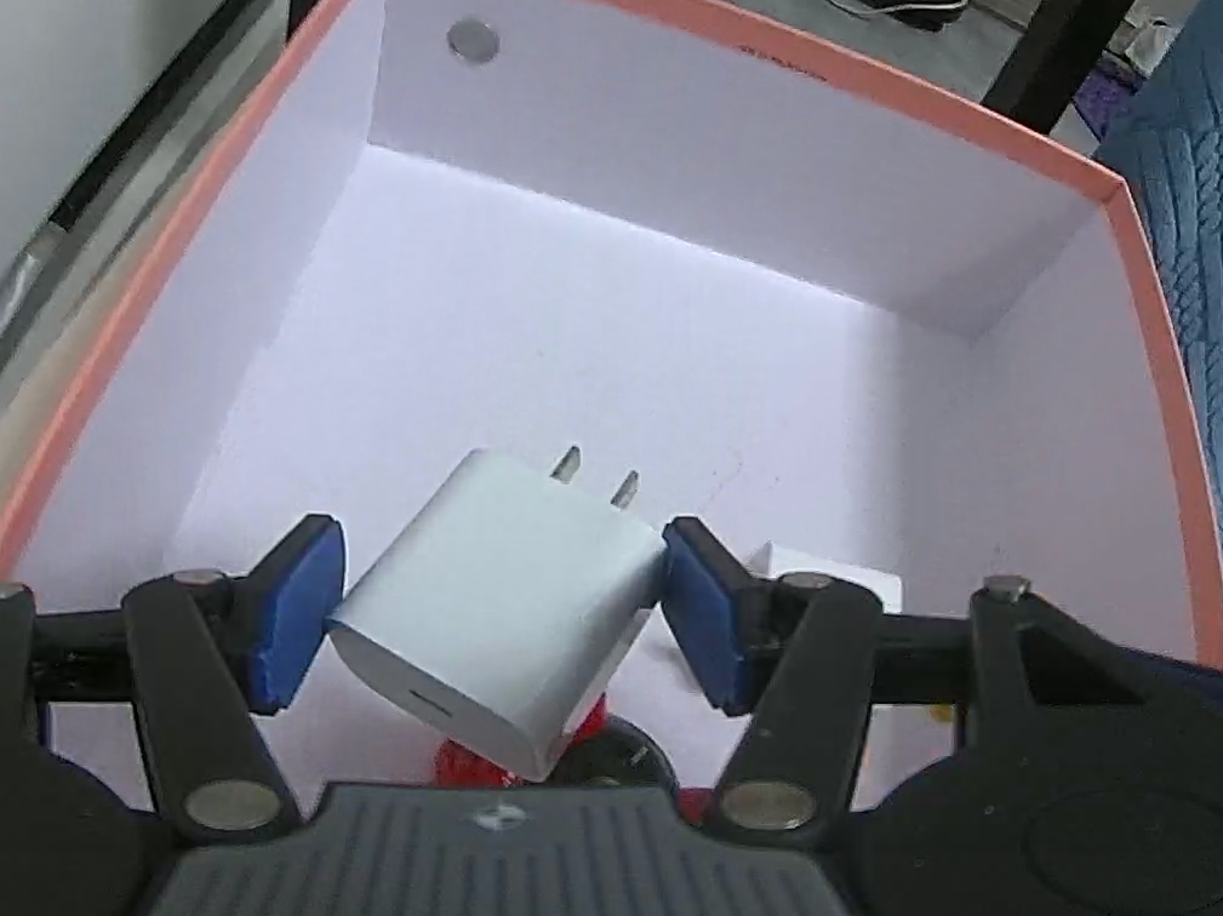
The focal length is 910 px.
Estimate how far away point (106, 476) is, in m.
0.208
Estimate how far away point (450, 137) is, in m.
0.367
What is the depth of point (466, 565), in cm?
13.6
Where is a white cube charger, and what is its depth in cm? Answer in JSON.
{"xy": [501, 611], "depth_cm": 13.0}
